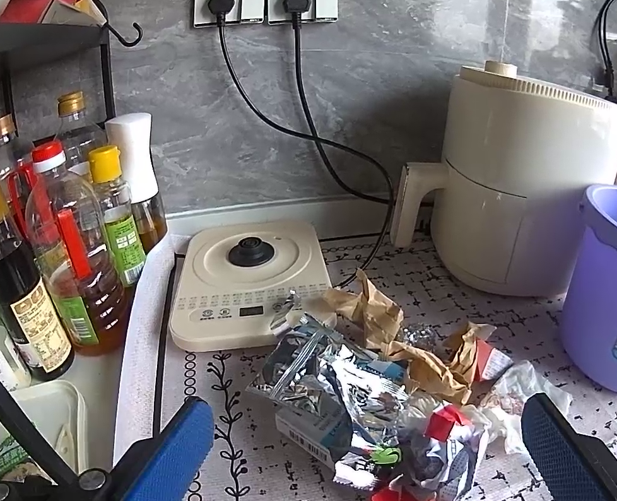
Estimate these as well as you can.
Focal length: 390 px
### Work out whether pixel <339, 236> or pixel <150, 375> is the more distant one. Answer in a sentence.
Between pixel <150, 375> and pixel <339, 236>, the one that lies farther from the camera is pixel <339, 236>.

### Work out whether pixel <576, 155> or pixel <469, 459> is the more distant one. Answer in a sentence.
Between pixel <469, 459> and pixel <576, 155>, the one that lies farther from the camera is pixel <576, 155>.

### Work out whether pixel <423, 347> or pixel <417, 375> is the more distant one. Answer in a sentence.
Between pixel <417, 375> and pixel <423, 347>, the one that lies farther from the camera is pixel <423, 347>.

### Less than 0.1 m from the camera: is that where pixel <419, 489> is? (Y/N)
N

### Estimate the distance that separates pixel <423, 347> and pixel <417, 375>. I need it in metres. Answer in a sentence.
Pixel <423, 347> and pixel <417, 375> are 0.048 m apart.

